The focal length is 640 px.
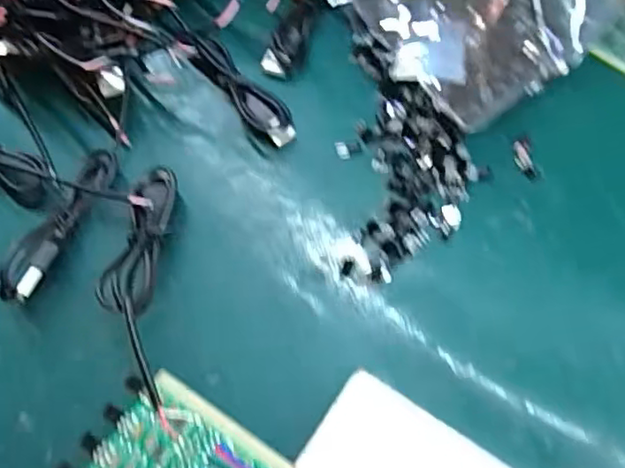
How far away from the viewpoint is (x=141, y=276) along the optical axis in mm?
261

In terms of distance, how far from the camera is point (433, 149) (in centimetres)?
30.9

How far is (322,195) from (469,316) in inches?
3.47

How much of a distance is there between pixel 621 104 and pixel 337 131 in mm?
143

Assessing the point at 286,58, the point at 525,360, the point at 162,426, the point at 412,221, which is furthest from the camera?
the point at 286,58

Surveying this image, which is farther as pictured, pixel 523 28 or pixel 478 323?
pixel 523 28

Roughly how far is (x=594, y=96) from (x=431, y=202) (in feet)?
0.333

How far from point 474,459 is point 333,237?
11.4 cm

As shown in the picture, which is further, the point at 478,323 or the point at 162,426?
the point at 478,323

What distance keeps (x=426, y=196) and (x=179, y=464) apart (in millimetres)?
160

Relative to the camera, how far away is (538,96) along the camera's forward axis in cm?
31.4

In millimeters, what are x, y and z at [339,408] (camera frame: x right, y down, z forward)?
(10, 63, 233)

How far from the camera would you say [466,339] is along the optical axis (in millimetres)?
275

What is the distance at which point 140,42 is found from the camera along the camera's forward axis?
30.6cm

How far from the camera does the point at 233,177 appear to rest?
12.46 inches

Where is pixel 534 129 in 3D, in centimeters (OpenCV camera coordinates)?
(10.9, -5.2, 31.1)

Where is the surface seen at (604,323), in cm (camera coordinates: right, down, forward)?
(12.4, 3.8, 27.4)

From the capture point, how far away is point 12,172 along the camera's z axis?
309 mm

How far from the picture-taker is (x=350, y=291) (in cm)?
28.8

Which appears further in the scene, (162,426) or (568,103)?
(568,103)

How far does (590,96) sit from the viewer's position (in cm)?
31.6

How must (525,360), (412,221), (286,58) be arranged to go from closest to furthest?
(525,360) < (412,221) < (286,58)

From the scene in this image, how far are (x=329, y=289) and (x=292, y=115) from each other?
9.3 cm
